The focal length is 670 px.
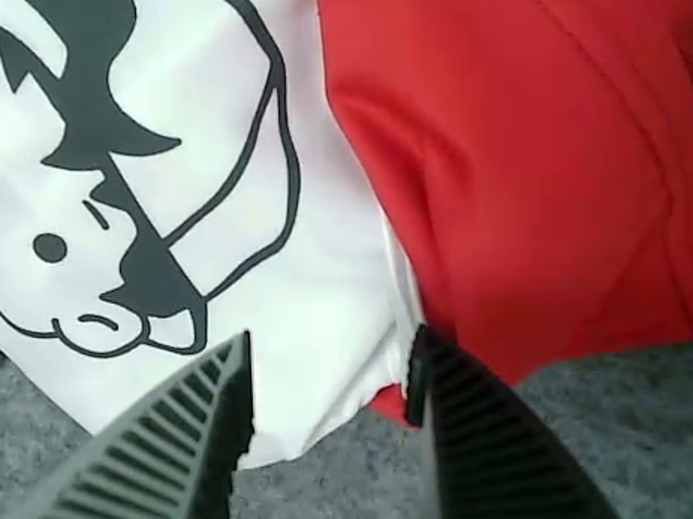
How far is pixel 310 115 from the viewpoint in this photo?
16.7 centimetres

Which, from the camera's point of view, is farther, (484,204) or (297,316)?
(297,316)

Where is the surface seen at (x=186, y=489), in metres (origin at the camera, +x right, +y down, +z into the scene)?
(-0.021, 0.030, 0.089)

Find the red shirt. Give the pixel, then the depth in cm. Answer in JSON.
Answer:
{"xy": [535, 108], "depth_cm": 15.1}

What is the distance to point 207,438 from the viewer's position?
3.87 inches

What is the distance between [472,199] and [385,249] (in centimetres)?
2.6

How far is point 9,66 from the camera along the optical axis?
15.8cm

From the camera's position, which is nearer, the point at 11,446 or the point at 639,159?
the point at 639,159

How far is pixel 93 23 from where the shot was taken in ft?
0.514

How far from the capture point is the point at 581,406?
231 millimetres

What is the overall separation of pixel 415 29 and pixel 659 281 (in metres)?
0.107

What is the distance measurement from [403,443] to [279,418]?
60 mm

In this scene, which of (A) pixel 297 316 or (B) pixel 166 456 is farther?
(A) pixel 297 316

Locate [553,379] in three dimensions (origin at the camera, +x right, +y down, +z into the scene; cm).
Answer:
(6.9, 4.0, 23.2)

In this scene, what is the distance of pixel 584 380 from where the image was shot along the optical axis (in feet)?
0.759

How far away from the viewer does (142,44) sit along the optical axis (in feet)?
0.517

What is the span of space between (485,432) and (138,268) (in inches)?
4.37

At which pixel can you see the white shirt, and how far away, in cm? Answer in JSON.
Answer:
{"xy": [54, 141], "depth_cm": 16.2}

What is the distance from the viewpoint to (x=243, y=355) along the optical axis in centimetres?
12.1
